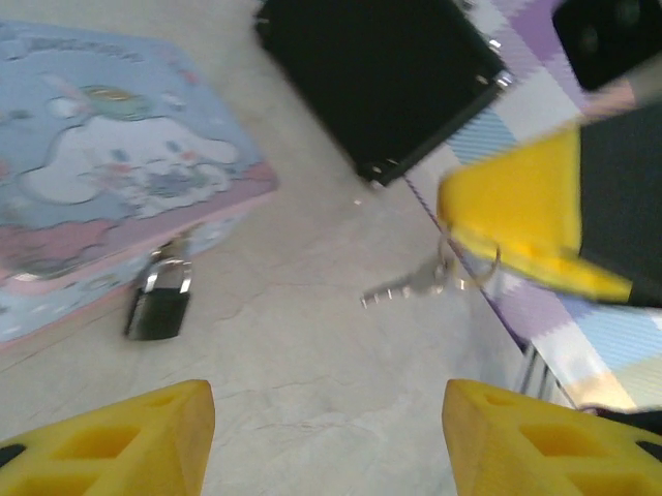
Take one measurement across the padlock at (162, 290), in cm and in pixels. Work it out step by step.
Actual span ≈ 2.9 cm
Edge pixels: (138, 284), (189, 298)
Span in pixels = sqrt((189 - 138)^2 + (298 - 284)^2) = 53 px
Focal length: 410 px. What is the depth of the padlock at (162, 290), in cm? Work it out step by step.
Depth = focal length * actual span / span in pixels = 410 * 2.9 / 53 = 22.4 cm
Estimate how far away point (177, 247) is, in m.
0.228
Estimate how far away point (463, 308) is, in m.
0.561
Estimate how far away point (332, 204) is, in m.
0.468
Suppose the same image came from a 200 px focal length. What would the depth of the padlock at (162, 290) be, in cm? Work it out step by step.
Depth = focal length * actual span / span in pixels = 200 * 2.9 / 53 = 10.9 cm
